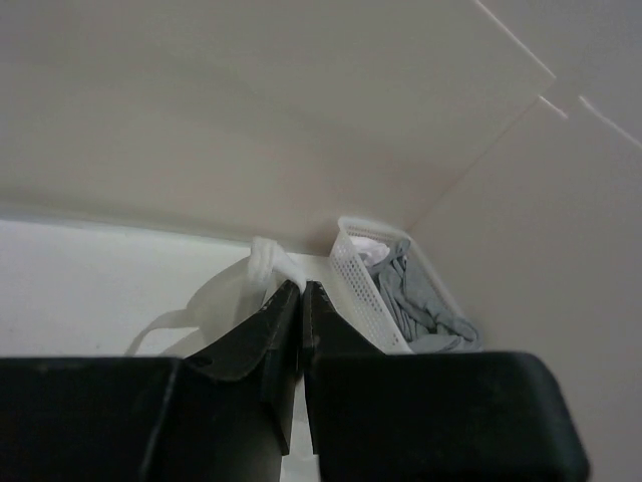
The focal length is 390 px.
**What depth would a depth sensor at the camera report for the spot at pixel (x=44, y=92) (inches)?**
Approx. 17.9 inches.

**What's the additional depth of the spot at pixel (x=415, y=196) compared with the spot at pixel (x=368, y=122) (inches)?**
Approx. 8.7 inches.

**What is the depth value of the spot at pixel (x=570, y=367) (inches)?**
Approx. 26.9 inches.

